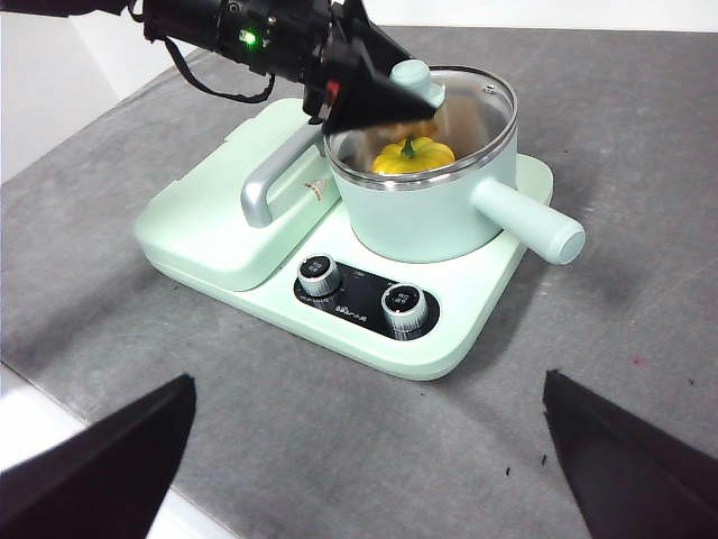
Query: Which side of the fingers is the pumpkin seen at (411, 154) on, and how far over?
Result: My estimate is 1.5 inches to the right.
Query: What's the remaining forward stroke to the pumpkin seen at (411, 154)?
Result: The pumpkin seen at (411, 154): 13.5 inches.
